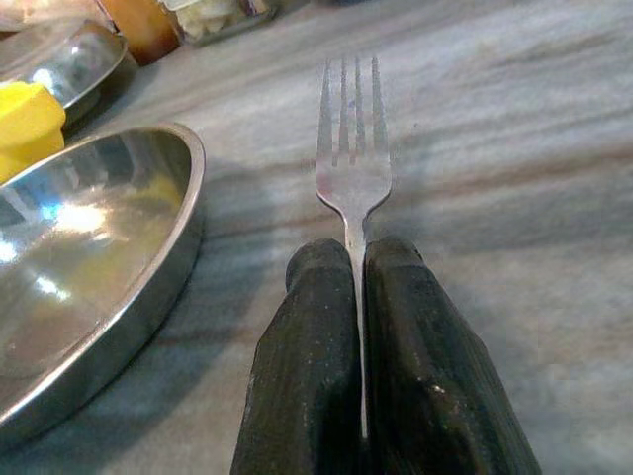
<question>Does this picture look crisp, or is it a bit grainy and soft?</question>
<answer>A bit grainy and soft</answer>
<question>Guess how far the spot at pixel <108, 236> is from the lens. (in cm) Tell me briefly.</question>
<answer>Its depth is about 16.5 cm.</answer>
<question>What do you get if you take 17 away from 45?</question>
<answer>Taking 17 away from 45 leaves 28.</answer>
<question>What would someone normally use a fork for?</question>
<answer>Picking up and eating food</answer>
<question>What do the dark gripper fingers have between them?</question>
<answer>A metal fork</answer>
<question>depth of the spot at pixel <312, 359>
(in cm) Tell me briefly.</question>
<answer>I'd estimate 5.8 cm.</answer>
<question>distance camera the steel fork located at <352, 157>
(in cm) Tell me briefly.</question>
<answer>I'd estimate 14.8 cm.</answer>
